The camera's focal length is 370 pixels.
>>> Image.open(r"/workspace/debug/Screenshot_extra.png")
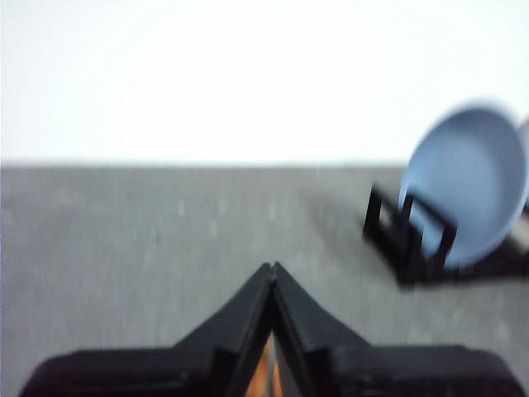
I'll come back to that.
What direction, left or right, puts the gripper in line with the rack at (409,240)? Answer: right
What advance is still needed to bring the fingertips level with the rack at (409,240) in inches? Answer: approximately 11.1 inches
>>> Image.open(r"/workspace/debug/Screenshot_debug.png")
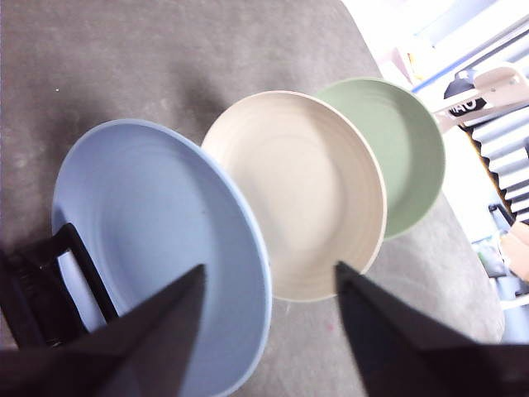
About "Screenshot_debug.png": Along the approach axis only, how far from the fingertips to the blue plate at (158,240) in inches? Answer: approximately 5.7 inches
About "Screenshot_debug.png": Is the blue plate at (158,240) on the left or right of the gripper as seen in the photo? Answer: left
